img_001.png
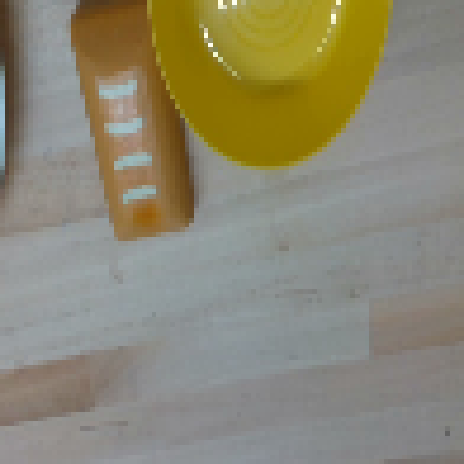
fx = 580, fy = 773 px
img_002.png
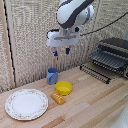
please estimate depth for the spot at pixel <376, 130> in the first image 345 mm, roughly.
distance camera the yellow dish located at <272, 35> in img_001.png Looks like 331 mm.
